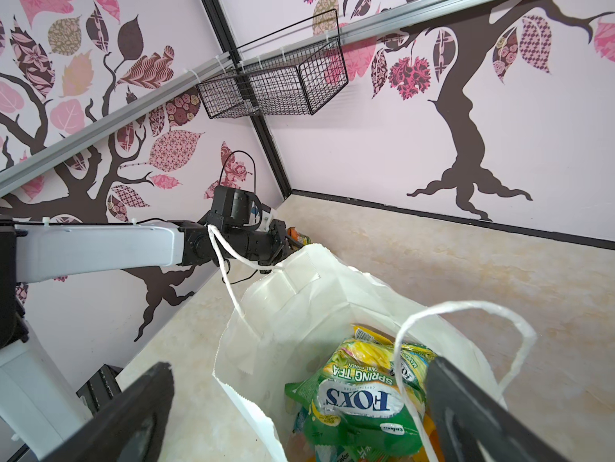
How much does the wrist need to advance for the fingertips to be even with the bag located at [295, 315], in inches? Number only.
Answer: 8.1
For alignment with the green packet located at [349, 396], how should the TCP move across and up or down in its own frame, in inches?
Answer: 2.4 to the right; 8.3 down
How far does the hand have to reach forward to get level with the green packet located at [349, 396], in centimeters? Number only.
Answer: 12.0
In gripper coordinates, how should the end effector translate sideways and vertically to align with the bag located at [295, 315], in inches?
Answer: 0.1 to the left; 7.1 down
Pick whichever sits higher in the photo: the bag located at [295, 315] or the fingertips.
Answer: the bag located at [295, 315]
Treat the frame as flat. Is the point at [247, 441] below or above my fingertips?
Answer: below
